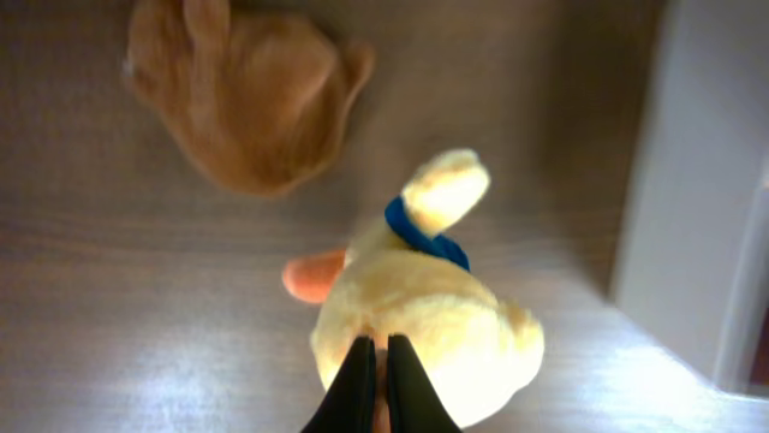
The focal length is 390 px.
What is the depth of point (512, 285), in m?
0.255
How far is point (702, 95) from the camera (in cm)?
18.7
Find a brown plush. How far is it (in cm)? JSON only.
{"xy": [246, 82], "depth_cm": 16.3}
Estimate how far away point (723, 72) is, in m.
0.176
